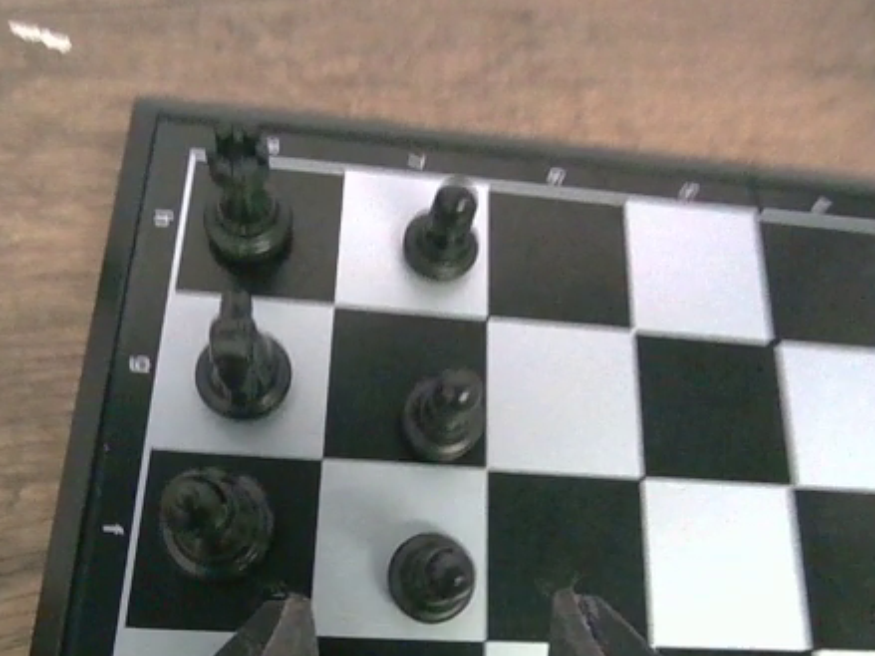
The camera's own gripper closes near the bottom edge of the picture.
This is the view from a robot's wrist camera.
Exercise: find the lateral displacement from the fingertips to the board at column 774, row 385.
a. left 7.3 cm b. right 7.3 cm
b. right 7.3 cm

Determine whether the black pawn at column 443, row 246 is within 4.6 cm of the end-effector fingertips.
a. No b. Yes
a. No

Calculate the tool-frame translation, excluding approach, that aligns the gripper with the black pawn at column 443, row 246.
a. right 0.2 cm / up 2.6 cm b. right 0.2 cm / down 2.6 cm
a. right 0.2 cm / up 2.6 cm

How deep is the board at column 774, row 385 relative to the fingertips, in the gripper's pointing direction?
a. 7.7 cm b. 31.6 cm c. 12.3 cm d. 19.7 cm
a. 7.7 cm

